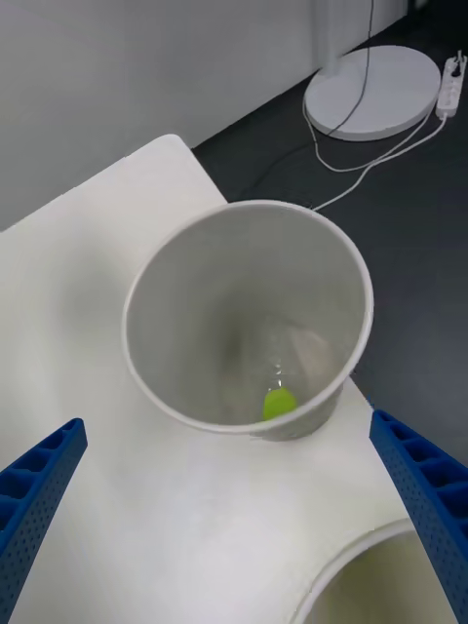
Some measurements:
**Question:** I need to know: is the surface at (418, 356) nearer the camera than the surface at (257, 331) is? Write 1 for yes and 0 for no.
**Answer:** 0

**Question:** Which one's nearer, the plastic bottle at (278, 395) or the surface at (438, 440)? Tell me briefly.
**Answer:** Going with the plastic bottle at (278, 395).

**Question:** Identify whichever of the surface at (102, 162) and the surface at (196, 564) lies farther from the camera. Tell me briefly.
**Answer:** It's the surface at (102, 162).

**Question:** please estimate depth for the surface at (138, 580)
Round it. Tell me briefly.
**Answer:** Somewhere near 45 centimetres.

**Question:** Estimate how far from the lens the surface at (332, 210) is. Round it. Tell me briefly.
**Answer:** 149 centimetres or so.

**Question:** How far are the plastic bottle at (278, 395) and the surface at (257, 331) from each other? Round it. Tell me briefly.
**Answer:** About 9 centimetres apart.

